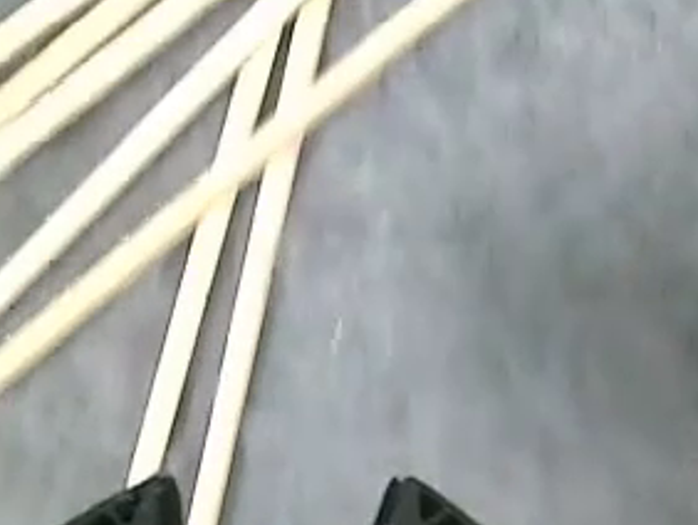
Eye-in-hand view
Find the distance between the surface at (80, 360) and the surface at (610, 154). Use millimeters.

About 106 mm

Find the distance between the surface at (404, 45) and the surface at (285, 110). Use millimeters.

About 24 mm

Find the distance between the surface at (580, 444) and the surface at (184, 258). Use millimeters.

About 85 mm

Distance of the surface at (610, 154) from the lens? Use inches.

About 8.4 in

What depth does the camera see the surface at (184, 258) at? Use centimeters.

About 20.5 cm

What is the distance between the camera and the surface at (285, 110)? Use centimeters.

About 20.3 cm

